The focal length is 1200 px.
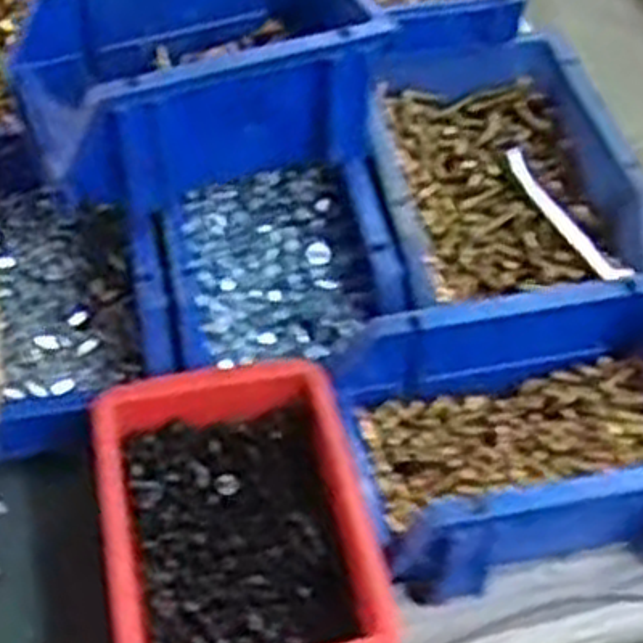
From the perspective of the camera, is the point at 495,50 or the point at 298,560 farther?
the point at 495,50

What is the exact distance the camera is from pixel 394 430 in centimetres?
51.8

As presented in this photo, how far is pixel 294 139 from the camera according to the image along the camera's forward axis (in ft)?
1.818

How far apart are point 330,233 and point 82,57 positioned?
0.475ft

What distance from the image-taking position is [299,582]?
0.471 meters

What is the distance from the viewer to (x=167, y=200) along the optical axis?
53.7cm

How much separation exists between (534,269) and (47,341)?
0.230 m

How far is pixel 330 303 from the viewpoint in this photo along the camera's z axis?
552 mm

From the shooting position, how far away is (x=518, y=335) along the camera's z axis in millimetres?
525

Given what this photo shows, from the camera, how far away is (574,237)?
57.9 cm

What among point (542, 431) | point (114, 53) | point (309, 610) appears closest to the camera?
point (309, 610)

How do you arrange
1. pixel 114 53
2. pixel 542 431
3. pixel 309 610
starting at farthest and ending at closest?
pixel 114 53, pixel 542 431, pixel 309 610

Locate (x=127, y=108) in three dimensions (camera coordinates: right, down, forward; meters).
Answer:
(-0.079, -0.087, 0.489)

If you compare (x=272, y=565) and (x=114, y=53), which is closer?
(x=272, y=565)

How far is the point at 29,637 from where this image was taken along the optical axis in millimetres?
483

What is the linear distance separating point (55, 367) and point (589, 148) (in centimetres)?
28.6

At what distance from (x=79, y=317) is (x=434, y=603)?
216 mm

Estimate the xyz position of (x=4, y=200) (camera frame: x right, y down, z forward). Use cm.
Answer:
(-16.0, -6.1, 60.7)

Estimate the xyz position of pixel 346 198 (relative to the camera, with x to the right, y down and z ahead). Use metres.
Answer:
(0.012, -0.059, 0.576)

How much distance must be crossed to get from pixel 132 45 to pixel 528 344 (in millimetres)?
240

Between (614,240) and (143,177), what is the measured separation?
22.6 cm

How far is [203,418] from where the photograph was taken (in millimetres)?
508
